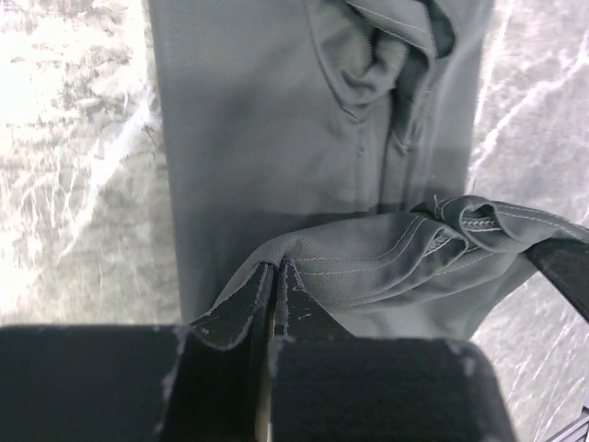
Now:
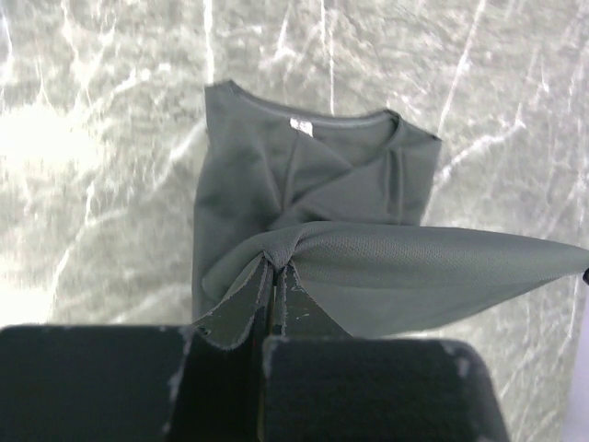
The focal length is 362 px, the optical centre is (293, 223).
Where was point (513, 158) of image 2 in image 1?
[571, 108]
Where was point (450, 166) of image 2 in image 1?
[497, 130]
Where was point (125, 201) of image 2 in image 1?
[29, 261]
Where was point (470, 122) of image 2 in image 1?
[525, 66]
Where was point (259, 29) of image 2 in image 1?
out of view
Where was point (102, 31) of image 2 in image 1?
out of view
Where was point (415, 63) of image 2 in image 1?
out of view
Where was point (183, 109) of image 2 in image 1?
[101, 98]
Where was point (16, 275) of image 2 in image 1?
out of view
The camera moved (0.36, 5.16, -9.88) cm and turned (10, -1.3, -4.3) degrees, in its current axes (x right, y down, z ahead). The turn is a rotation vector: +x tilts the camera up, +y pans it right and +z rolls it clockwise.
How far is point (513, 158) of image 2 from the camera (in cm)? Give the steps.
Same point in image 1: (571, 108)
Lens distortion: small
Without the rotation = (571, 108) rotated by (-10, 1.3, 4.3) degrees = (580, 194)
Parallax in x = 580 − 513 = 67 px
Pixels from centre = 580 − 293 = 287 px
Depth = (focal length × move right − pixels from centre × move ahead) / parallax = (362 × 0.36 − 287 × (-9.88)) / 67 = (130.32 − (-2835.56)) / 67 = 2965.88 / 67 = 44.3 cm
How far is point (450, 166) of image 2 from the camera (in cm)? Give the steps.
Same point in image 1: (497, 130)
Lens distortion: small
Without the rotation = (497, 130) rotated by (-10, 1.3, 4.3) degrees = (507, 210)
Parallax in x = 507 − 450 = 57 px
Pixels from centre = 507 − 293 = 214 px
Depth = (focal length × move right − pixels from centre × move ahead) / parallax = (362 × 0.36 − 214 × (-9.88)) / 57 = (130.32 − (-2114.32)) / 57 = 2244.64 / 57 = 39.4 cm
